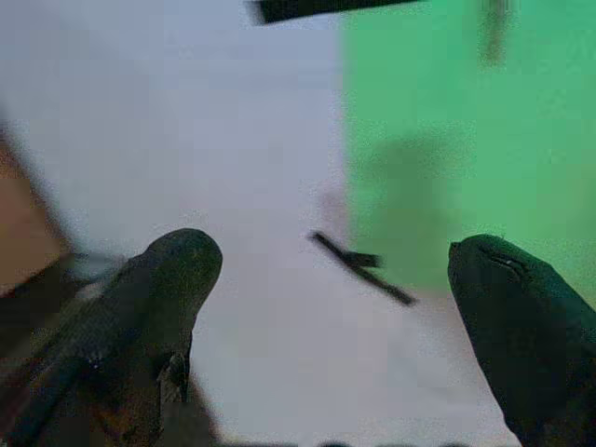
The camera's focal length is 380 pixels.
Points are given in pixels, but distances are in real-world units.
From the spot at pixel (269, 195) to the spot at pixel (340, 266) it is 107 millimeters.
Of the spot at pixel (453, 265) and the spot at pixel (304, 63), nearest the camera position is the spot at pixel (453, 265).
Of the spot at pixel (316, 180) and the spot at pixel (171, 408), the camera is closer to the spot at pixel (171, 408).
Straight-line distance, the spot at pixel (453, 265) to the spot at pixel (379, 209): 246 millimeters.
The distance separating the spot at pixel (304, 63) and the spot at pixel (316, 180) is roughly 103 millimeters.
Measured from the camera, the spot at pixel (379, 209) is 342 millimeters away.
